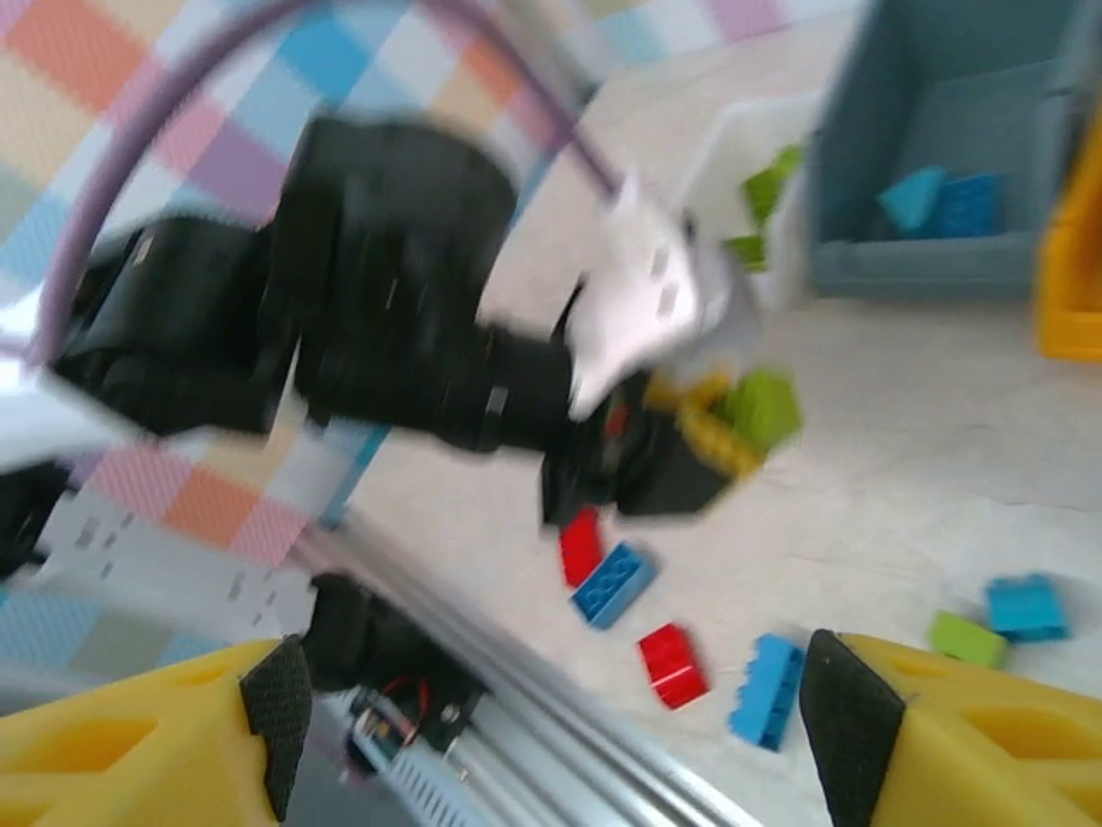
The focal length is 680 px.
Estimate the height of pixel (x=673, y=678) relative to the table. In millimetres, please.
17
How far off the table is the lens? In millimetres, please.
444
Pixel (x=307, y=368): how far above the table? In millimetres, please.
346
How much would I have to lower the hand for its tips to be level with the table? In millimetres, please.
367
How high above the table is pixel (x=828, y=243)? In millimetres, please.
64
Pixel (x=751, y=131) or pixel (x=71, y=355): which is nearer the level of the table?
pixel (x=751, y=131)
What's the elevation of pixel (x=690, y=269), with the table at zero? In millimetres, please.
287
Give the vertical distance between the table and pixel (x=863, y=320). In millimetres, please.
0
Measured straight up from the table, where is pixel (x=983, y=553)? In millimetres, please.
0
